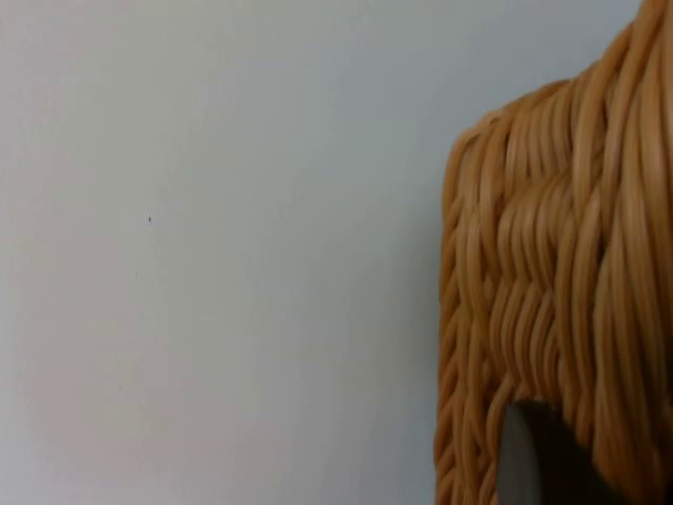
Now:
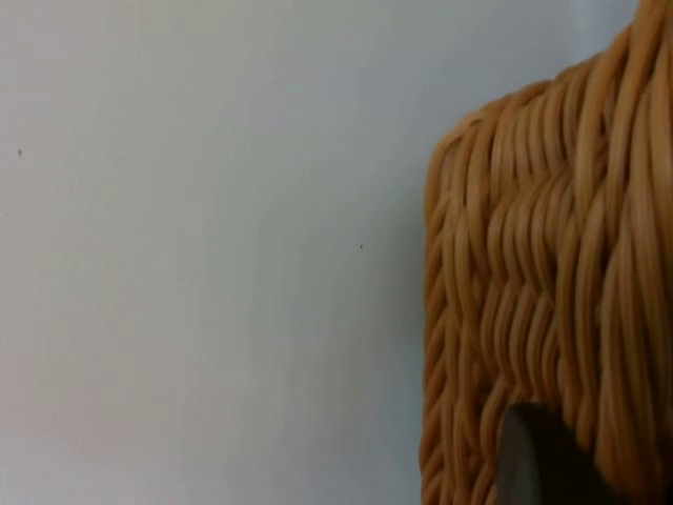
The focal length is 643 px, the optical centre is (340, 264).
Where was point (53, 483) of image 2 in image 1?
out of view
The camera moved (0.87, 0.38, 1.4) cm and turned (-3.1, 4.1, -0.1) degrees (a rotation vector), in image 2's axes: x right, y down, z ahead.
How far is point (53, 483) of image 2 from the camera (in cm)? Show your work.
In image 1: out of view, so can't triangulate
Depth by eye ≈ 19.2 cm
